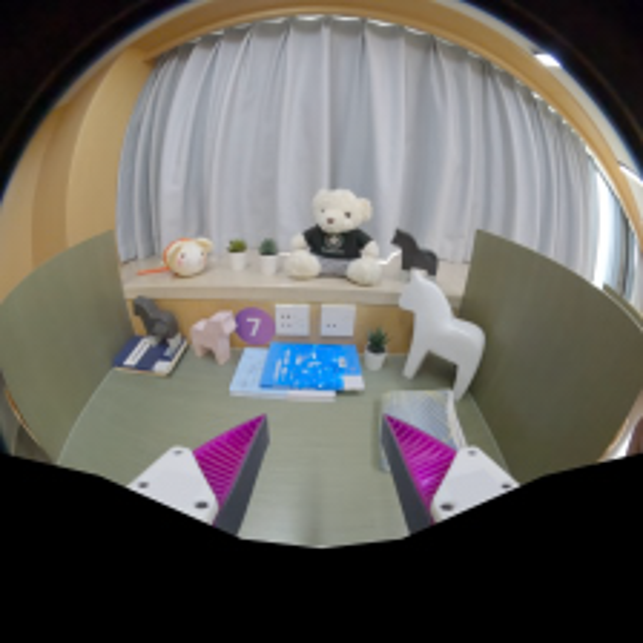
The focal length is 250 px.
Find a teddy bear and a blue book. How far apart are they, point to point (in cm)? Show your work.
Teddy bear: pixel (337, 245), depth ≈ 64.5 cm
Blue book: pixel (317, 365), depth ≈ 61.8 cm
Difference across the image ≈ 31.6 cm
Depth difference = 64.5 - 61.8 = 2.7 cm
Total distance = √(difference across the image² + depth difference²) = √(31.6² + 2.7²) = 31.7 cm
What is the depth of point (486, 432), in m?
0.44
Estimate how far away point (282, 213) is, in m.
0.88
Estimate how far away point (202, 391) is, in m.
0.55
